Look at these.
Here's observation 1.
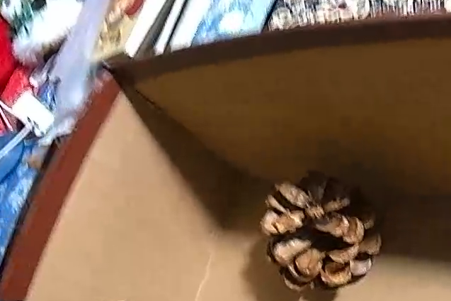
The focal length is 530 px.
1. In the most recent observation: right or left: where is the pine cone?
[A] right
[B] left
[A]
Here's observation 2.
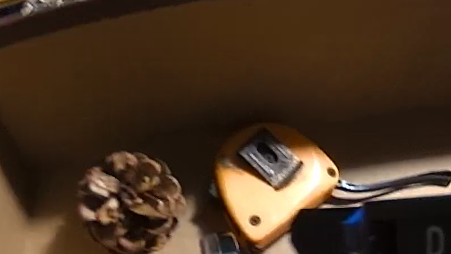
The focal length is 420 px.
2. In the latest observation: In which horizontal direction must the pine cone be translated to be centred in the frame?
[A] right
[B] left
[A]
